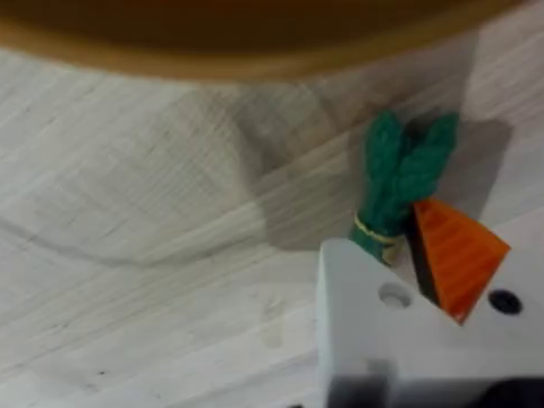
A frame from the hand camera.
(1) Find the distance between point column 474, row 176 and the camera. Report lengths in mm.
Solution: 181 mm.
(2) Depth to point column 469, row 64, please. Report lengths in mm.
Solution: 153 mm.
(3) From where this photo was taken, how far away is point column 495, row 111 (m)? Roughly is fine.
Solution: 0.16 m.
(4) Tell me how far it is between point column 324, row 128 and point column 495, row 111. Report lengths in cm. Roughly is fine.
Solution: 7 cm.
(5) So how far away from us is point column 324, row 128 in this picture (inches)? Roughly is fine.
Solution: 7 in.
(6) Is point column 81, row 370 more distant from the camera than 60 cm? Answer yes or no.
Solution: No.
